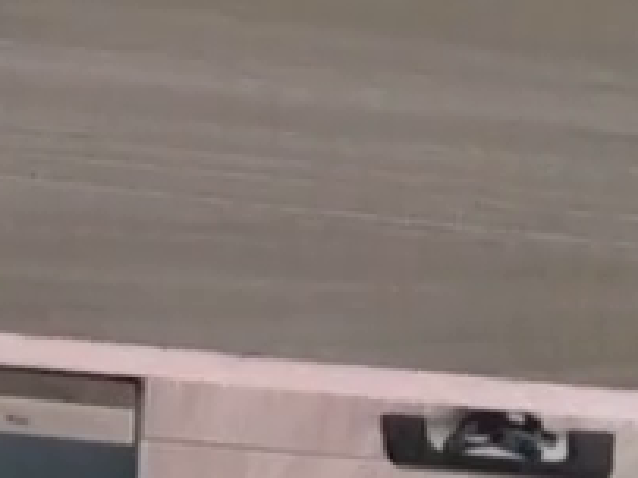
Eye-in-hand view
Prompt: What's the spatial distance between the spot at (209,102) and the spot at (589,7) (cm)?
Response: 19.1 centimetres.

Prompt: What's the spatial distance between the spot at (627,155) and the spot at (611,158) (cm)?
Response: 0.8 centimetres.

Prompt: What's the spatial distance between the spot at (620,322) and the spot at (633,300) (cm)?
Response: 1.2 centimetres.

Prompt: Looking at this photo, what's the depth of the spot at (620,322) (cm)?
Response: 43.8 centimetres.

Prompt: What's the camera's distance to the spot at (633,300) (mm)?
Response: 444 millimetres.

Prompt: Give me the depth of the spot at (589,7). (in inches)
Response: 20.3 inches.

